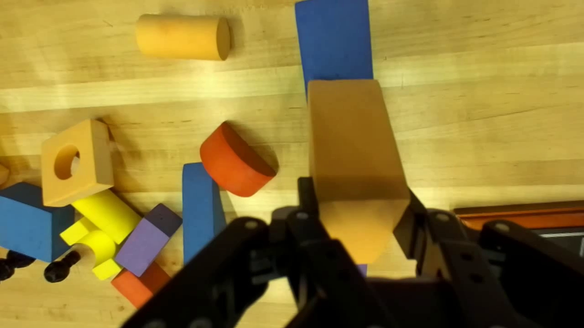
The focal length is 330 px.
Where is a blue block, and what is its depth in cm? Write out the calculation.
Pixel: (203, 215)
Edge pixels: (182, 213), (223, 212)
Apparent size = √((223 - 182)² + (213 - 212)²) = 41 px
Physical size ≈ 4.3 cm
Depth = focal length × physical size / apparent size = 330 × 4.3 / 41 = 34.6 cm
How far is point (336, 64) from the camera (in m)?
0.17
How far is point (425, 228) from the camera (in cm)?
12.5
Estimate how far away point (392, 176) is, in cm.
14.4
